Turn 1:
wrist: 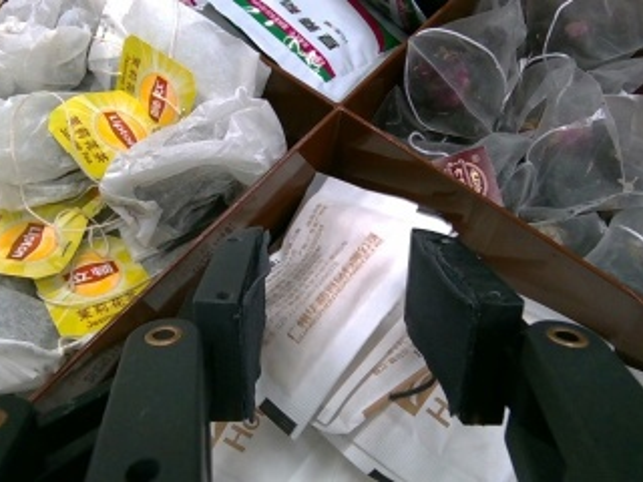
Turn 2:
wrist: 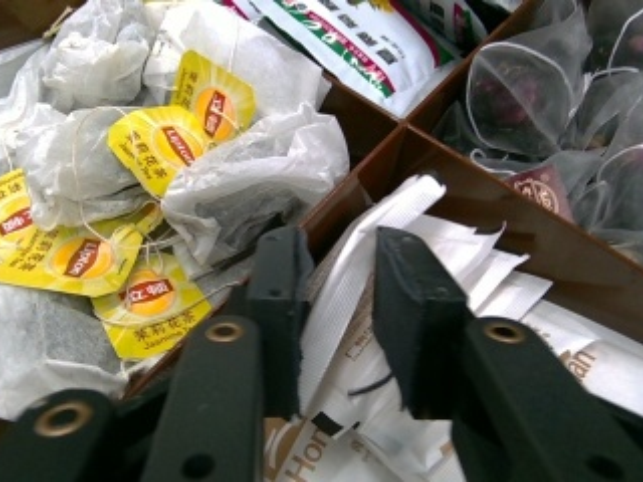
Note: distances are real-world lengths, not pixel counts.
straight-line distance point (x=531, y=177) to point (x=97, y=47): 13.3 centimeters
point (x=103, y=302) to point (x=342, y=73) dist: 9.6 centimeters
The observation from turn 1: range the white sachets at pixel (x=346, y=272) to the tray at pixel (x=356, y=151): 3.9 centimeters
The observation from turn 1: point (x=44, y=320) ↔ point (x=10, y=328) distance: 0.7 centimeters
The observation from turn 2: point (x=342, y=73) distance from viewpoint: 13.6 centimeters
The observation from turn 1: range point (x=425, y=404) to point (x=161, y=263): 8.4 centimeters
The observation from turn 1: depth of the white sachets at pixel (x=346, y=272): 12.4 centimeters
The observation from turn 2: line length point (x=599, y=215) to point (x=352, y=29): 9.8 centimeters
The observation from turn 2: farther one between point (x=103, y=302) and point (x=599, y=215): Point (x=599, y=215)
